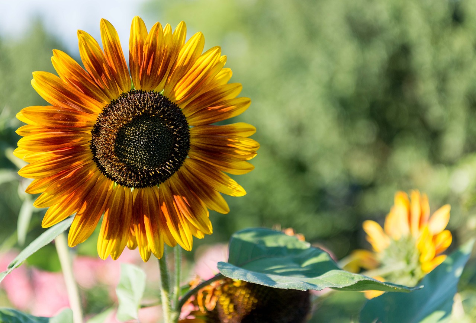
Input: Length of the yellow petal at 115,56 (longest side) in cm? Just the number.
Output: 4.3
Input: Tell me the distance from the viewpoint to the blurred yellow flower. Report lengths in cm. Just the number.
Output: 57.9
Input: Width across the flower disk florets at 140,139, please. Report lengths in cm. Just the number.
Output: 6.1
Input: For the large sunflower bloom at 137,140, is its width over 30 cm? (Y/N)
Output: N
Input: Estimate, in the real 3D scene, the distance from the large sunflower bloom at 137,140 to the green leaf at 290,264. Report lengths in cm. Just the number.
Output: 12.0
